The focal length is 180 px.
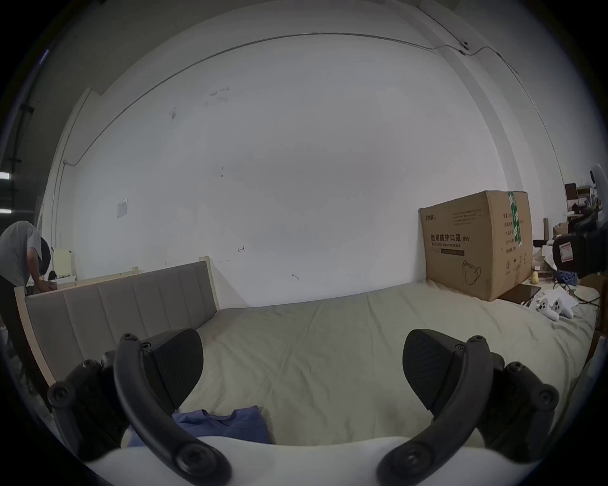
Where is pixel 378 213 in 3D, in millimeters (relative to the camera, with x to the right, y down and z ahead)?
(489, -201, 1110)

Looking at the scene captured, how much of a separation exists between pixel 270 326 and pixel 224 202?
2.859 feet

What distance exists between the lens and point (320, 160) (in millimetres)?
1120

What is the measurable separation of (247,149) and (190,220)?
0.676 meters

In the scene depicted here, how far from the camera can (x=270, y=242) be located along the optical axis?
115.0 cm

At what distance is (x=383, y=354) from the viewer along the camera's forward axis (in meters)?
0.453

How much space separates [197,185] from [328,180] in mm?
969

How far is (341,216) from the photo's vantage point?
1.124 meters

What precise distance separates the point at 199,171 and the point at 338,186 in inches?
41.07

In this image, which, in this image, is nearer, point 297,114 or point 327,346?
point 327,346

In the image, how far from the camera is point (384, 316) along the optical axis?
71.0 centimetres

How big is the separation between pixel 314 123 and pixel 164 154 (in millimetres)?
1336

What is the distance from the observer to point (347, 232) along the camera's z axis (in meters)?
1.124

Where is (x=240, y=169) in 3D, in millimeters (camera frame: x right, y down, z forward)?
(-446, -521, 1147)

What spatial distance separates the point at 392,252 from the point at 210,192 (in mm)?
1342

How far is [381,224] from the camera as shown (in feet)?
3.647

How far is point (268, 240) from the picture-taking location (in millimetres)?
1150

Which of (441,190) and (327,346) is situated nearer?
(327,346)

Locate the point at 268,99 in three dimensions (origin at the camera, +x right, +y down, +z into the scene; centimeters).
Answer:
(-29.1, -115.9, 112.3)

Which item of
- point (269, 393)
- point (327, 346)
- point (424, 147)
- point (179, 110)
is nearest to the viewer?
point (269, 393)

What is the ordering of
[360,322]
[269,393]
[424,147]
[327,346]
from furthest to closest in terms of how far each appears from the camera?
[424,147] > [360,322] > [327,346] > [269,393]

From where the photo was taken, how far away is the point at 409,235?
1103 mm
